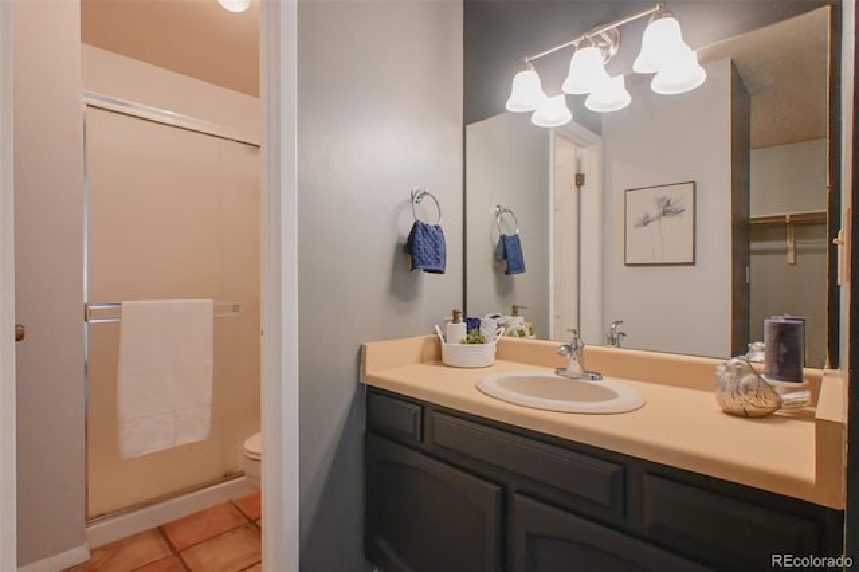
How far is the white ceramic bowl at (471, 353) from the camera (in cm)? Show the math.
Opposite edges: (441, 355), (495, 355)
Real size ≈ 20.8 cm
Size in the image = 495 - 441 = 54 px
Focal length ≈ 400 px
Depth = focal length · real size / size in the image = 400 · 20.8 / 54 = 154.1 cm
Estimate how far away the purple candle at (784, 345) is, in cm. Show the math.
Opposite edges: (784, 316), (784, 382)
Real size ≈ 16.7 cm
Size in the image = 382 - 316 = 66 px
Depth = focal length · real size / size in the image = 400 · 16.7 / 66 = 101.2 cm
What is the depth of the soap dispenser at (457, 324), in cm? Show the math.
Opposite edges: (455, 309), (456, 343)
Real size ≈ 13.7 cm
Size in the image = √((456 - 455)² + (343 - 309)²) = 34 px
Depth = focal length · real size / size in the image = 400 · 13.7 / 34 = 161.2 cm
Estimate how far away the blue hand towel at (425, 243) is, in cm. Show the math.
Opposite edges: (424, 221), (425, 272)
Real size ≈ 19.0 cm
Size in the image = √((425 - 424)² + (272 - 221)²) = 51 px
Depth = focal length · real size / size in the image = 400 · 19.0 / 51 = 149.0 cm
